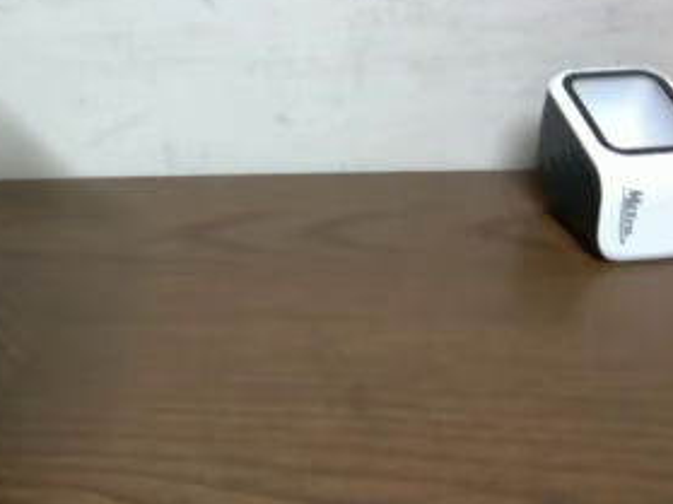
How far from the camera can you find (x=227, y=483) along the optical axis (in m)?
0.33

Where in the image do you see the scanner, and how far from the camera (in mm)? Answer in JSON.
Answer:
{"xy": [640, 162], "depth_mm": 494}

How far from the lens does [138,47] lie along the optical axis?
569 mm

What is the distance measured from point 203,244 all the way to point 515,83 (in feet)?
0.88

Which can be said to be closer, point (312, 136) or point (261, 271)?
point (261, 271)

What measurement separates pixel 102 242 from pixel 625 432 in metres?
0.33

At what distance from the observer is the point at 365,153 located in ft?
2.04

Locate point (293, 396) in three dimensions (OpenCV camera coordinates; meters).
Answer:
(-0.022, 0.071, 0.379)

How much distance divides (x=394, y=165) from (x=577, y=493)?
34.5 centimetres

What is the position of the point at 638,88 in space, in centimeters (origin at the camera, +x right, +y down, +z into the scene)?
(19.7, -10.8, 55.5)

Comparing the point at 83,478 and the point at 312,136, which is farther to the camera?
the point at 312,136

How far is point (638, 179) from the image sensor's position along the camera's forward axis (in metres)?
0.49

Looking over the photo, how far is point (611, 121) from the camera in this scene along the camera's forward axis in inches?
20.73

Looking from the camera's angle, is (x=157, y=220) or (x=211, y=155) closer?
(x=157, y=220)

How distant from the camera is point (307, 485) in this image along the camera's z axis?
0.33 m

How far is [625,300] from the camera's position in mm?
473

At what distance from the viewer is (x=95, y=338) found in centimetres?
41.4

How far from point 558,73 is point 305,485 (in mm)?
404
